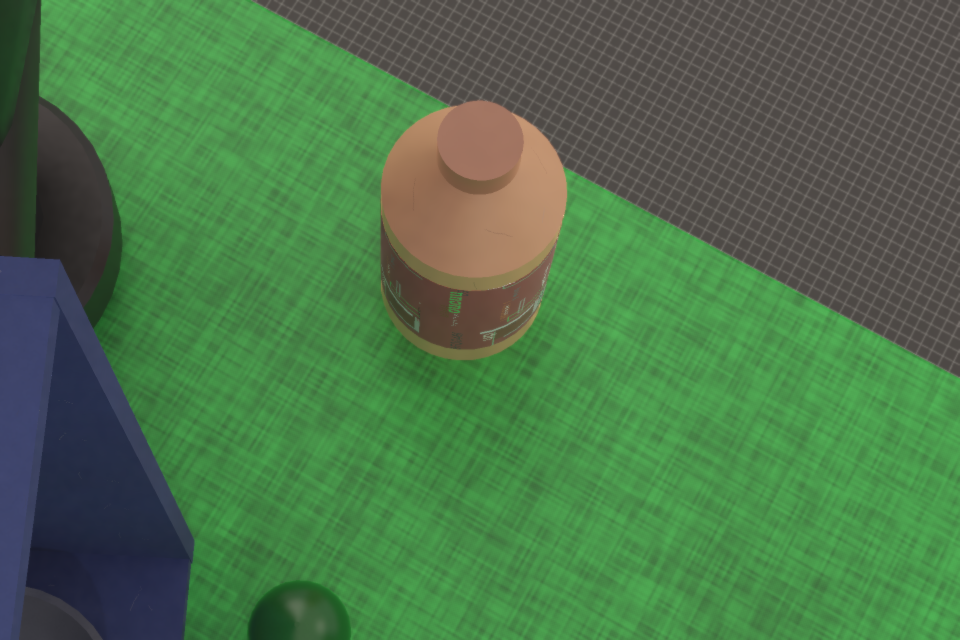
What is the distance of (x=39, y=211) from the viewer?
2.402ft

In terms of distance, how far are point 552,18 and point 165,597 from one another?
0.876m

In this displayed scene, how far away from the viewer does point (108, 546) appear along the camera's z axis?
2.327 ft

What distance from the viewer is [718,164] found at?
1.469m

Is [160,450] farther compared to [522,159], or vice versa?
[160,450]

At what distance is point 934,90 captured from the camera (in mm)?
1500

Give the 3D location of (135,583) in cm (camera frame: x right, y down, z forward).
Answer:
(-13.5, 10.3, 72.2)

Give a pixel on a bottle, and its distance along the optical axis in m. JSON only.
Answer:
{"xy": [469, 229], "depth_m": 0.657}

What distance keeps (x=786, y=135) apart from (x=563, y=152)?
0.181 m

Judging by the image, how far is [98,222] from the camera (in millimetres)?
741

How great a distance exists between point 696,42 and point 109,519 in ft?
3.098

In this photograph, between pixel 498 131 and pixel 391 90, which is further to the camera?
pixel 391 90

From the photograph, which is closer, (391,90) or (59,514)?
(59,514)

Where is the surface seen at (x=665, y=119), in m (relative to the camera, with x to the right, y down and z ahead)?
(0.149, -0.161, 1.479)

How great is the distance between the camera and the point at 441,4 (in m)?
1.501

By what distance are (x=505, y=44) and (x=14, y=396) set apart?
43.68 inches

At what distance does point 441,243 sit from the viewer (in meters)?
0.663

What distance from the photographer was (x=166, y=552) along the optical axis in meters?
0.715
